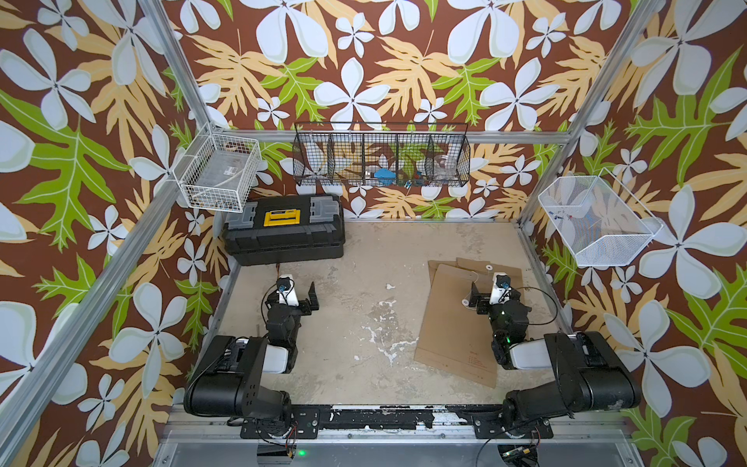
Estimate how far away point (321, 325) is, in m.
0.941
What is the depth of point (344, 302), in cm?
98.8
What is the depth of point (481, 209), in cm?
122.6
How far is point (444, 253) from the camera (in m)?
1.112
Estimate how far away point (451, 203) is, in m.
1.202
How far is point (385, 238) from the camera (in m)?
1.171
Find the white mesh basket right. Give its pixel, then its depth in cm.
(582, 208), 90.5 cm
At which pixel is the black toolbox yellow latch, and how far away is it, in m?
(281, 228), 0.977 m
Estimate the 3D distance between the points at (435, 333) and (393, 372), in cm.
18.3
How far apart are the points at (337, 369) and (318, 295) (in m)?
0.268
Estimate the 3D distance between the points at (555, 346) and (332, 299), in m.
0.682
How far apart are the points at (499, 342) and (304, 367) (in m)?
0.557
